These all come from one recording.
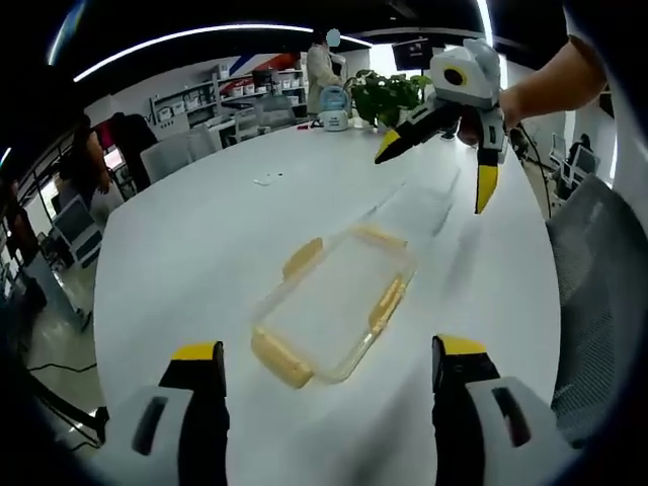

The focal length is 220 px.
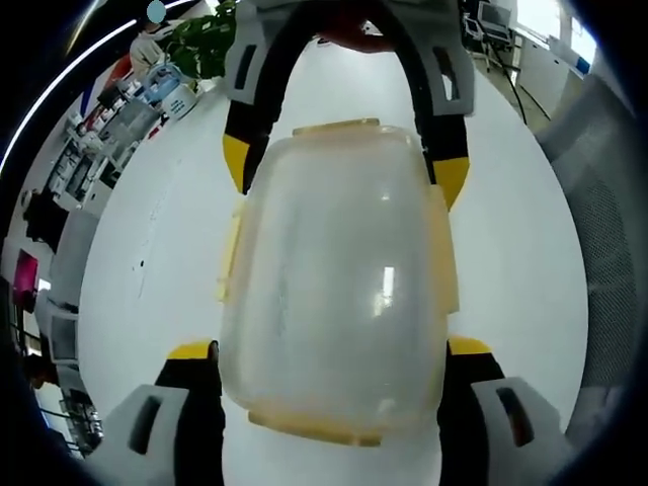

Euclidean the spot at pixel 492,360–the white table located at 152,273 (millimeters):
367
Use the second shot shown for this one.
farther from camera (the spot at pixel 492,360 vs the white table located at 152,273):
white table located at 152,273
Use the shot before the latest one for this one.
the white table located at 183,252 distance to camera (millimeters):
296
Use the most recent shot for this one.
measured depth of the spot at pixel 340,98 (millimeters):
266
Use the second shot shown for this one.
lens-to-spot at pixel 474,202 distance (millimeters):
161
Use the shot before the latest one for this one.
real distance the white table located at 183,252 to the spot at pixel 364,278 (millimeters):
286
